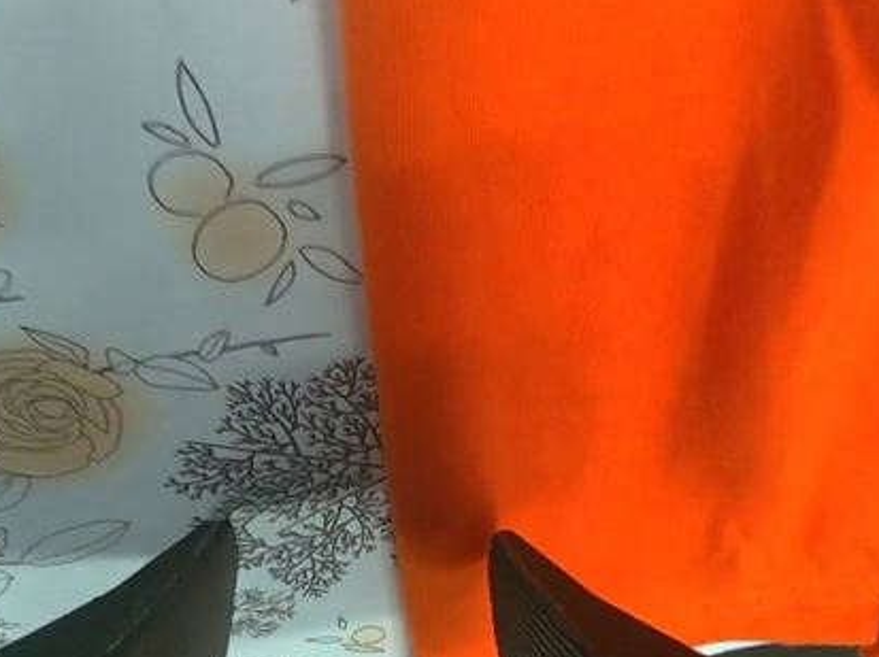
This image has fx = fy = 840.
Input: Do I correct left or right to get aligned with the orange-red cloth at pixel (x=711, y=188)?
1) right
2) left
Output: 1)
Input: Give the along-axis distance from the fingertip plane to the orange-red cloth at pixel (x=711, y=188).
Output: 16mm
